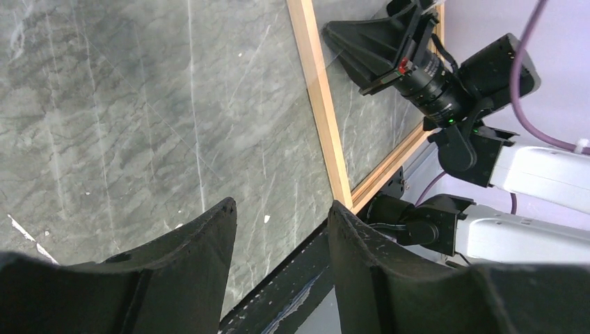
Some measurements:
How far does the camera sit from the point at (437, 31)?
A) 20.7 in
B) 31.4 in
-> A)
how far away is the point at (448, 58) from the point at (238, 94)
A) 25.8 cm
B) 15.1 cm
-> A)
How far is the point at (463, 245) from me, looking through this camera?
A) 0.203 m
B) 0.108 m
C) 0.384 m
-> C)
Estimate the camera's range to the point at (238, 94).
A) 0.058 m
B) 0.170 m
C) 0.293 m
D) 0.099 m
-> C)
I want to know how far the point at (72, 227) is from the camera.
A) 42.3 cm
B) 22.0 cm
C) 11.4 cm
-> B)
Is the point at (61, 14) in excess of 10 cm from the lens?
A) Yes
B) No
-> A)
